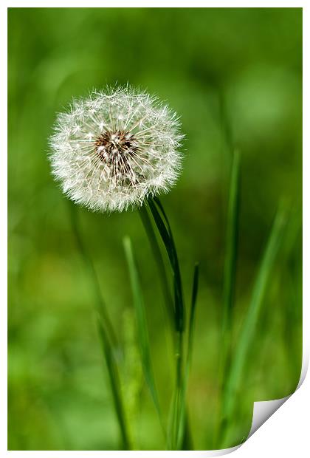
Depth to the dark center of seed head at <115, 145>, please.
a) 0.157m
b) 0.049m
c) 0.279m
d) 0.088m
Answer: c
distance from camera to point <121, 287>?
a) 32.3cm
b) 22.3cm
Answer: a
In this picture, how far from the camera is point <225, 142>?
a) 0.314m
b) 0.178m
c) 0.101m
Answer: a
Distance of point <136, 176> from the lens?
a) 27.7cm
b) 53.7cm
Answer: a
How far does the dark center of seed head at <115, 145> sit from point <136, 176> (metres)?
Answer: 0.012m.
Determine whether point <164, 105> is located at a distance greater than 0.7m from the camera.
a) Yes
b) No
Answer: b
